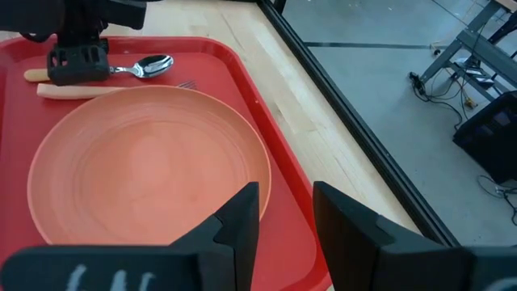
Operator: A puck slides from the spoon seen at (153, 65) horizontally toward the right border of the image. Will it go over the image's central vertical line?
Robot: yes
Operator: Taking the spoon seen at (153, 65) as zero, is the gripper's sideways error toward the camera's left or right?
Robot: right
